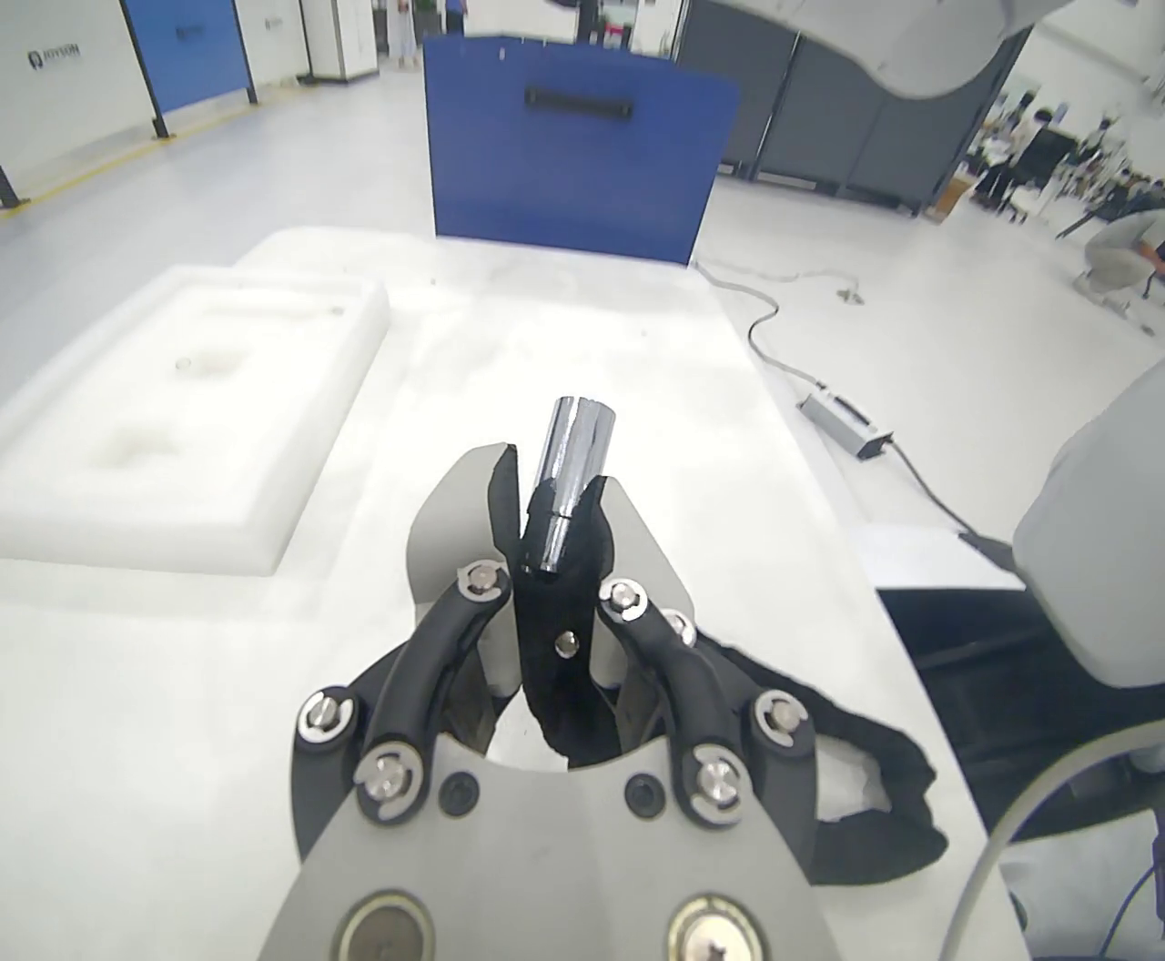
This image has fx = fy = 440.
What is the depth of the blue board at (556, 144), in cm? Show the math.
True span ≈ 40.3 cm
Edges: (428, 129), (718, 165)
Span in the image = √((718 - 428)² + (165 - 129)²) = 292 px
Depth = focal length · true span / span in the image = 440 · 40.3 / 292 = 60.7 cm
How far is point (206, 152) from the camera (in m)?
2.733
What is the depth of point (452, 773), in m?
0.061
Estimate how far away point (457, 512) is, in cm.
10.1
